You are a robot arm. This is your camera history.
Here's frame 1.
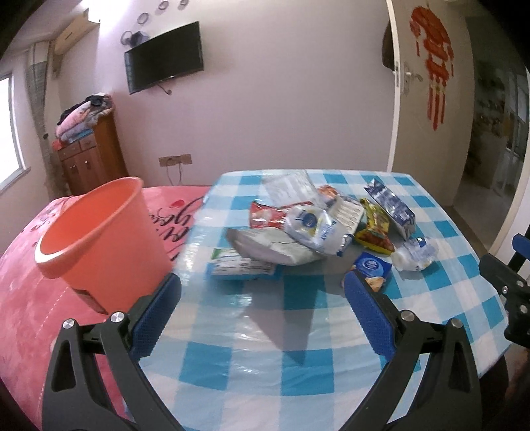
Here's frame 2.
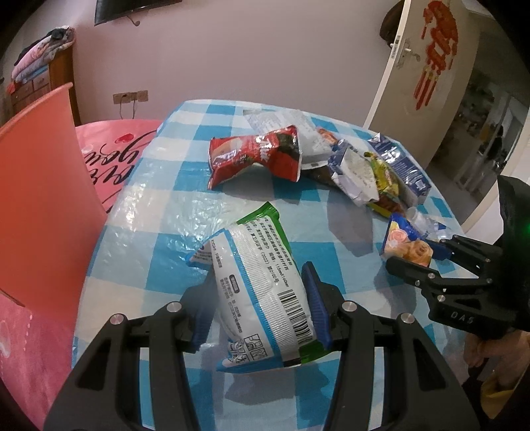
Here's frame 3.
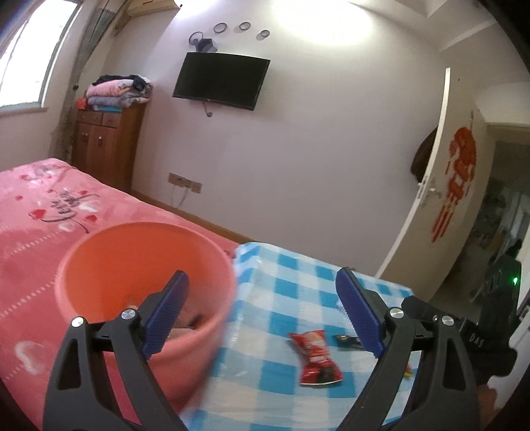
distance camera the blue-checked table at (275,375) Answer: About 0.234 m.
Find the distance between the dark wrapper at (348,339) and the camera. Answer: About 0.310 m.
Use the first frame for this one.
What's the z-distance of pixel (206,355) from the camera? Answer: About 0.190 m.
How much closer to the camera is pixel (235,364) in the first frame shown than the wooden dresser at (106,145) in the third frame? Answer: 1.166 m.
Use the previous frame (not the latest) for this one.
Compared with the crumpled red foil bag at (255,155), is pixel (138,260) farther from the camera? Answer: No.
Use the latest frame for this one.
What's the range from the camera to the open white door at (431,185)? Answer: About 0.915 m.
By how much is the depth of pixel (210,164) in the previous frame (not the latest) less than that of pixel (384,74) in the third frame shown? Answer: 0.827 m.
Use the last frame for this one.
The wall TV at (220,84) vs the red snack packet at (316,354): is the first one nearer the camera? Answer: No.
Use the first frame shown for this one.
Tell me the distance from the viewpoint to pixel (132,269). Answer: About 0.204 m.
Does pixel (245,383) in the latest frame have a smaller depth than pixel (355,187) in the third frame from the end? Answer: Yes.
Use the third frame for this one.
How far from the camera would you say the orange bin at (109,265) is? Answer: About 0.228 m.
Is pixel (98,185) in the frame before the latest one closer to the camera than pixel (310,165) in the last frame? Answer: Yes.
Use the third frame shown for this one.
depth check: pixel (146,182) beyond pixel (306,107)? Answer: Yes.
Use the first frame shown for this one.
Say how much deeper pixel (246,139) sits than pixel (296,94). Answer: About 0.243 m.
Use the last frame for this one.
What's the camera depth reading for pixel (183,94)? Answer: About 1.324 m.
